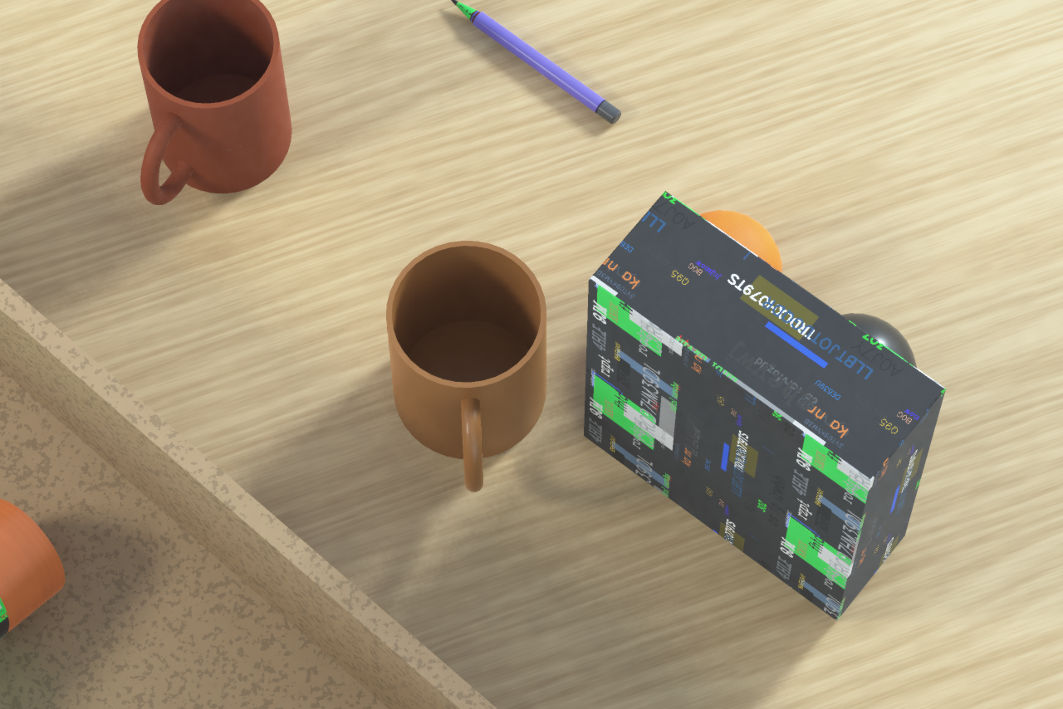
| z offset the mug near <208, 71> from the box near <754, 404> (m) | 0.29 |
| range to the pen near <541, 64> (m) | 1.99 |
| camera depth of the surface at <404, 278> (m) | 1.84 |
| the surface at <99, 548> z-depth (m) | 1.88 |
